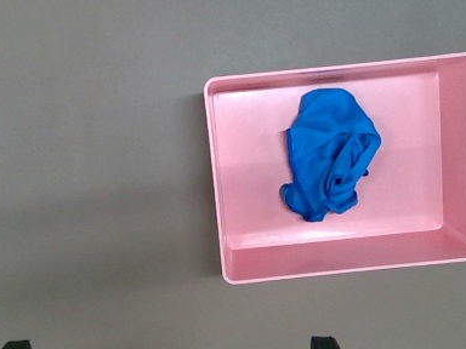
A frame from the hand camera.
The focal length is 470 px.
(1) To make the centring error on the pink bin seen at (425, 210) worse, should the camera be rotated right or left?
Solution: left
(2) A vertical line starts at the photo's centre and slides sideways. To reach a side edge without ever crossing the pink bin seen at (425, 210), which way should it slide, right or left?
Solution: left
